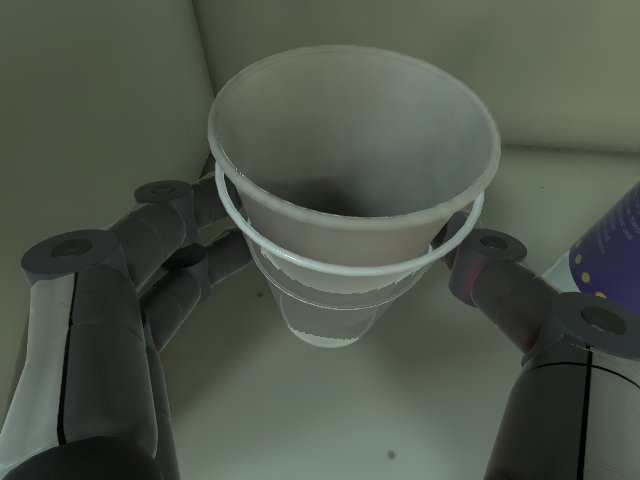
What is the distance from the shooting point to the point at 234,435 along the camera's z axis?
0.170 meters

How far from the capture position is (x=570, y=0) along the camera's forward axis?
0.226 m

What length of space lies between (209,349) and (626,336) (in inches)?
7.18

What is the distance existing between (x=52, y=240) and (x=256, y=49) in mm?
241

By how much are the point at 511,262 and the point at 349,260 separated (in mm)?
46

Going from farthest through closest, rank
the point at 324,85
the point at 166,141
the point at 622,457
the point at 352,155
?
the point at 166,141 > the point at 352,155 > the point at 324,85 > the point at 622,457

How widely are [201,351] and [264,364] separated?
3.7 centimetres

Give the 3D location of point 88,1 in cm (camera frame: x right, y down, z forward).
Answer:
(-9.6, -9.9, 14.3)

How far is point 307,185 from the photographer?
150 mm

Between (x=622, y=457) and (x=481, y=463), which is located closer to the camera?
(x=622, y=457)

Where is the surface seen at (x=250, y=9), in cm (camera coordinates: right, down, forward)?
(-4.9, -16.3, 24.3)

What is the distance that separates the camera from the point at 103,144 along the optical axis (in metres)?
0.159

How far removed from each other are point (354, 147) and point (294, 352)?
12.0 cm

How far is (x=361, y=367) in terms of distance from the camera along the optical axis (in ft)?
0.630

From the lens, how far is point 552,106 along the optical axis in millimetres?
285

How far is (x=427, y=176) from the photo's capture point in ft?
0.403

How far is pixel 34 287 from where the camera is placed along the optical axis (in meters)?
0.065

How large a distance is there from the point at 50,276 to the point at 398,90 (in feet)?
0.362

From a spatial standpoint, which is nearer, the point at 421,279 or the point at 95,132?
the point at 95,132

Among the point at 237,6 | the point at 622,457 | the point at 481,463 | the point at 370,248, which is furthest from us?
the point at 237,6

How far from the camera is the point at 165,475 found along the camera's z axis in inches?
2.36

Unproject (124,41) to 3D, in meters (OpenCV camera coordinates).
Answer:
(-0.096, -0.097, 0.169)

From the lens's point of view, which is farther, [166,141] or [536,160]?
[536,160]
